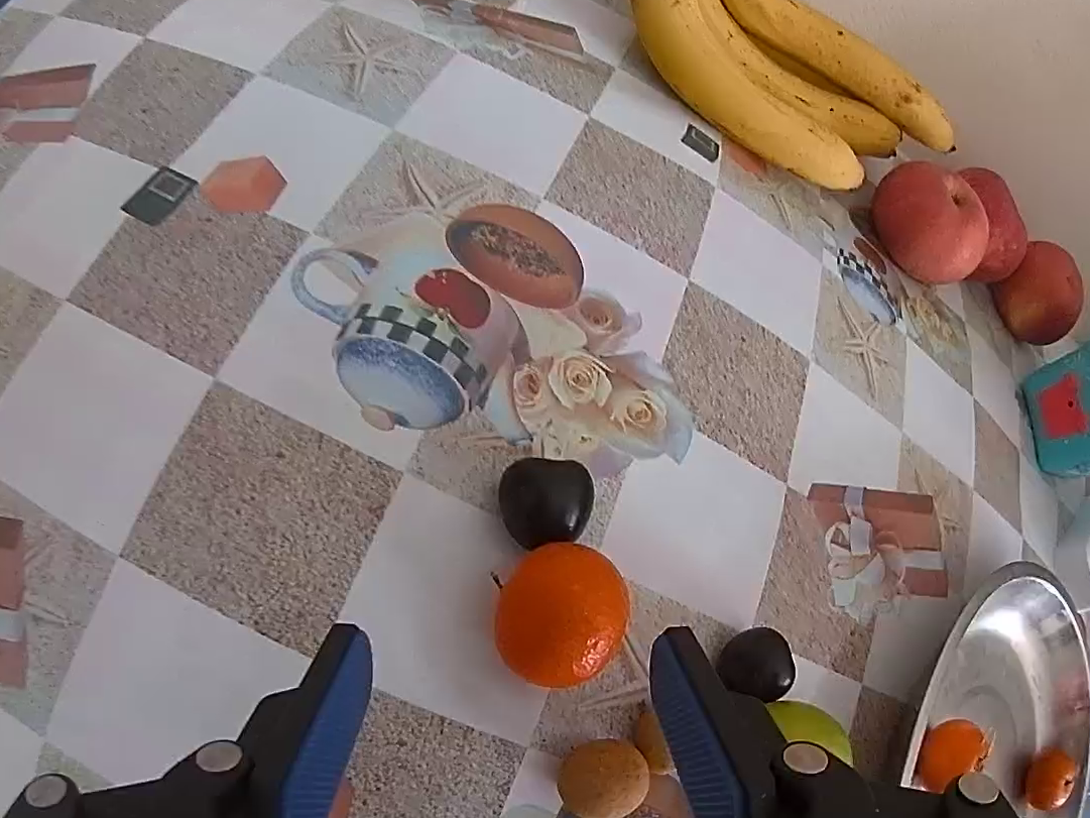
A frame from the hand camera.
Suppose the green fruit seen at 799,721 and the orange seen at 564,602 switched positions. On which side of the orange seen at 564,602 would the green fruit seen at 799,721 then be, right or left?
Left.
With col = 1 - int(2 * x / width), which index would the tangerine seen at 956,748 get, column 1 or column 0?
Column 0.
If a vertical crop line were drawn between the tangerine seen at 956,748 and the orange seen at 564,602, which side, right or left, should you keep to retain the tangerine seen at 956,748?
Right.
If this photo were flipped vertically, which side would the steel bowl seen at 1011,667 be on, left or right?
Right.
